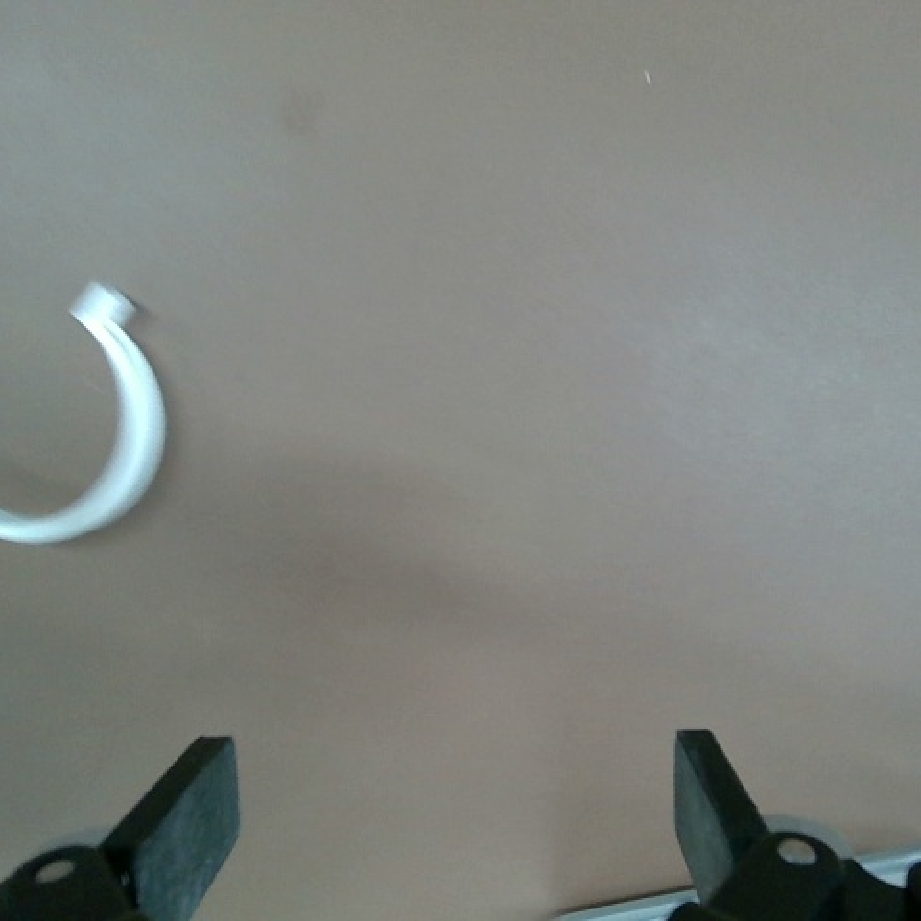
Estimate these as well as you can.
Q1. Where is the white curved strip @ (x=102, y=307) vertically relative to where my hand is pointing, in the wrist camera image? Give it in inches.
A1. 5.4 up

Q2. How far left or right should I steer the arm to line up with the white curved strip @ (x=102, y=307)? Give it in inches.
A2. 9.9 to the left

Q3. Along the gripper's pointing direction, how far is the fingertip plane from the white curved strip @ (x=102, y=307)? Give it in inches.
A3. 12.8

